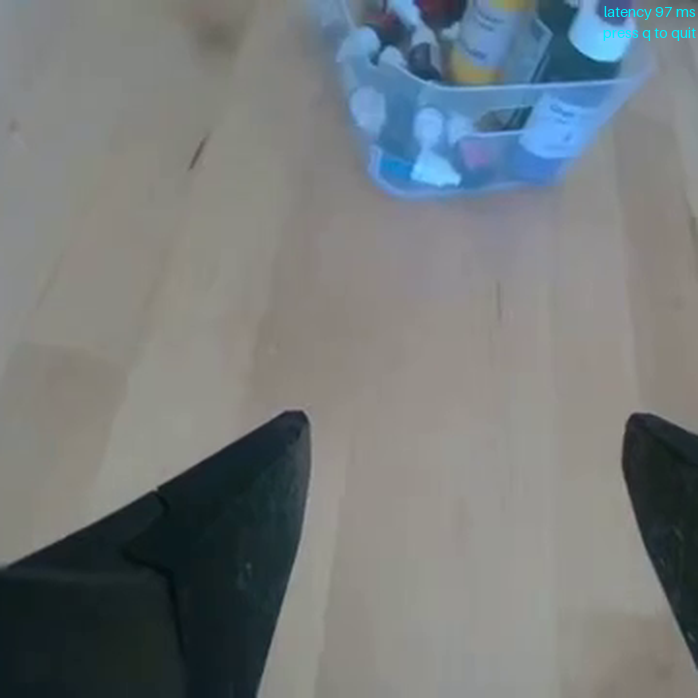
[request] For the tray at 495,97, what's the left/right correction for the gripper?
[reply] Right by 1.1 inches
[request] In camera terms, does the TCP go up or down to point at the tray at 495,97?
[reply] Up
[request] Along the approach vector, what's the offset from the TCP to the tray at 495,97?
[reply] 8.1 inches
